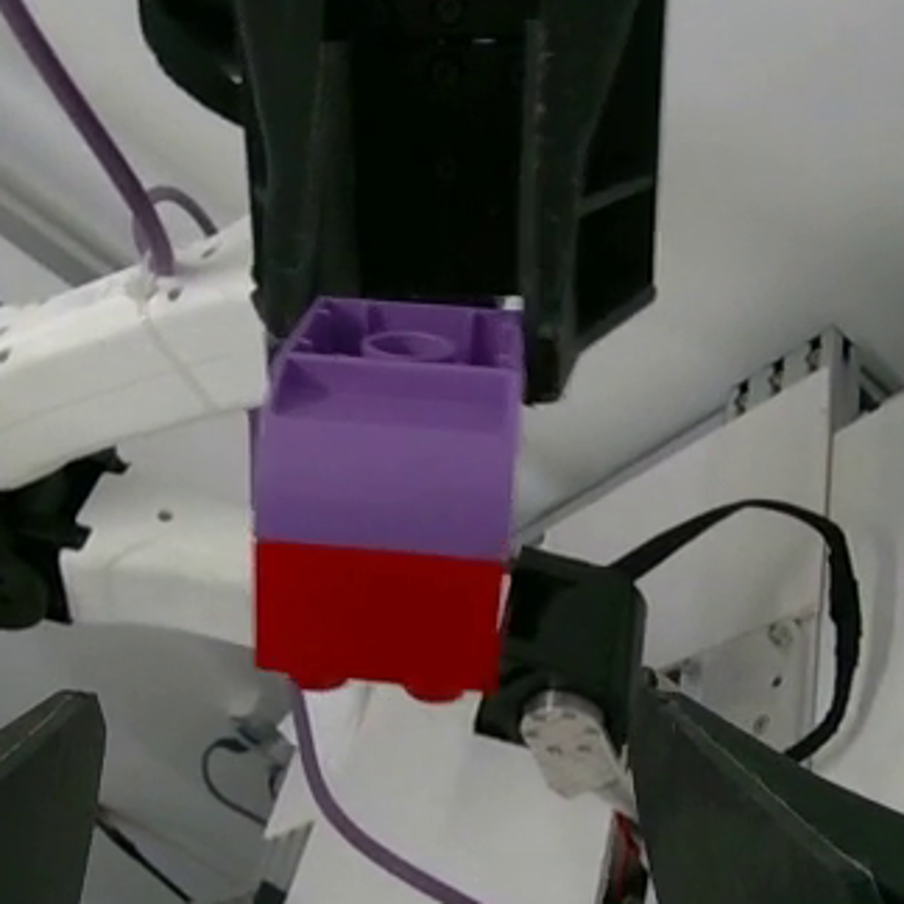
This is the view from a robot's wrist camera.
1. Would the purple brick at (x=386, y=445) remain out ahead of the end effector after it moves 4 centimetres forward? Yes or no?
no
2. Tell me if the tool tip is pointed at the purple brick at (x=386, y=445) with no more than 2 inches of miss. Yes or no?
yes
